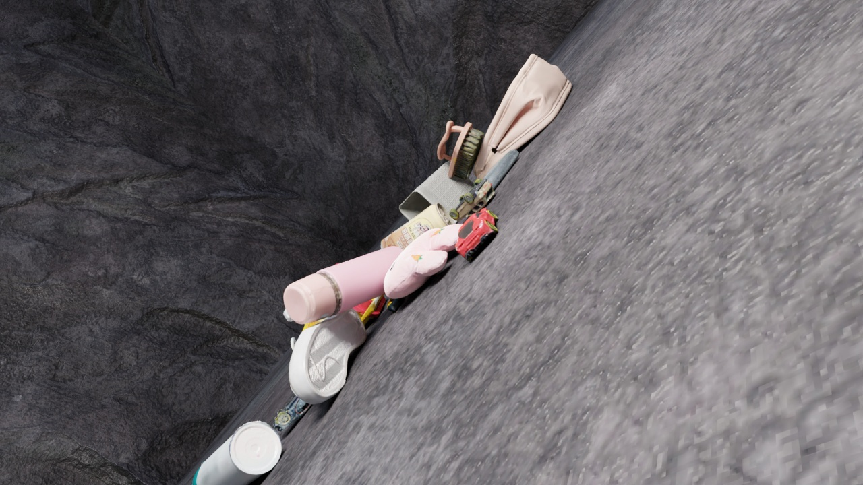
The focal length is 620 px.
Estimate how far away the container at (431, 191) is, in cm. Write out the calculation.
Opposite edges: (449, 164), (400, 212)
Physical size parallel to the image plane: about 13.0 cm
Size in pixels = sqrt((449 - 400)^2 + (212 - 164)^2) = 69 px
Depth = focal length * physical size / size in pixels = 620 * 13.0 / 69 = 116.8 cm
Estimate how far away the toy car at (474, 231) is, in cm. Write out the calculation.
Opposite edges: (493, 213), (458, 253)
Physical size parallel to the image plane: about 6.1 cm
Size in pixels = sqrt((493 - 458)^2 + (253 - 213)^2) = 53 px
Depth = focal length * physical size / size in pixels = 620 * 6.1 / 53 = 71.4 cm
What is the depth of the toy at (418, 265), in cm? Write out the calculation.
Opposite edges: (383, 289), (462, 224)
Physical size parallel to the image plane: about 13.8 cm
Size in pixels = sqrt((462 - 383)^2 + (289 - 224)^2) = 102 px
Depth = focal length * physical size / size in pixels = 620 * 13.8 / 102 = 83.9 cm
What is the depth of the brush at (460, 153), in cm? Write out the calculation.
Opposite edges: (470, 122), (450, 177)
Physical size parallel to the image plane: about 10.4 cm
Size in pixels = sqrt((470 - 450)^2 + (177 - 122)^2) = 59 px
Depth = focal length * physical size / size in pixels = 620 * 10.4 / 59 = 109.3 cm
